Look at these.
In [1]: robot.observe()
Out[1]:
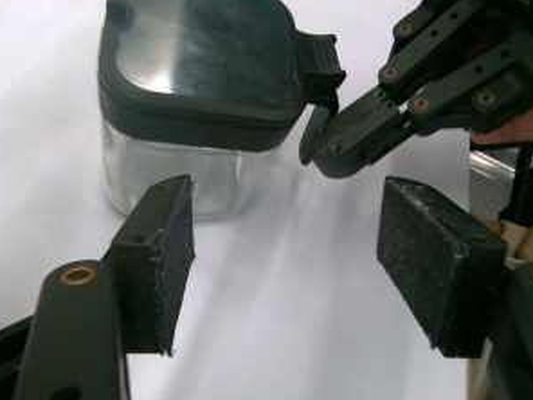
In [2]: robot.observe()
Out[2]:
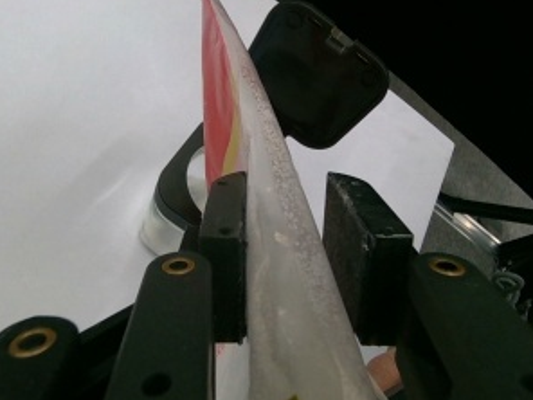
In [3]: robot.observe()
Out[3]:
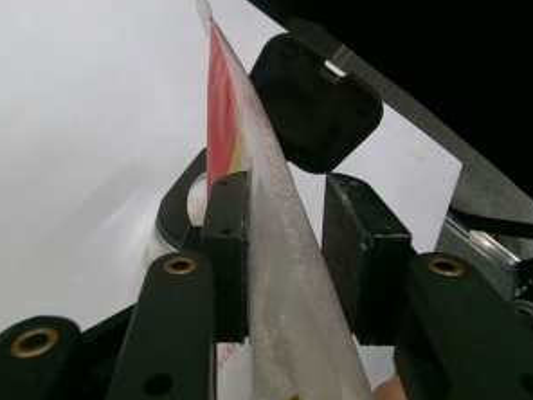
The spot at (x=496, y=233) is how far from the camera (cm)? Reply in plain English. It's roughly 132.6 cm from the lens.
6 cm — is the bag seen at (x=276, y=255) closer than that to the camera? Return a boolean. False
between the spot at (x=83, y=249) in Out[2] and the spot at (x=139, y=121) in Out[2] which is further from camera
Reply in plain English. I think the spot at (x=139, y=121) in Out[2].
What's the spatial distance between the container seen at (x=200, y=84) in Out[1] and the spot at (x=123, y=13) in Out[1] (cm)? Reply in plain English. I'd say 3.7 cm.
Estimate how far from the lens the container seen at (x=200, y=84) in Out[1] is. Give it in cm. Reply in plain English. Approximately 13.1 cm.
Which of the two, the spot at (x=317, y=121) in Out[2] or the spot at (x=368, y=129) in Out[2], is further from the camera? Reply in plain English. The spot at (x=368, y=129) in Out[2] is the farther one.
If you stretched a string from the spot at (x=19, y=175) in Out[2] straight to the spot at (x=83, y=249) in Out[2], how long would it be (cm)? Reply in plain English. approx 6.7 cm
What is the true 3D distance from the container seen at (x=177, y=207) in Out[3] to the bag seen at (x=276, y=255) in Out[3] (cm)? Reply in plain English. Just about 14.4 cm.
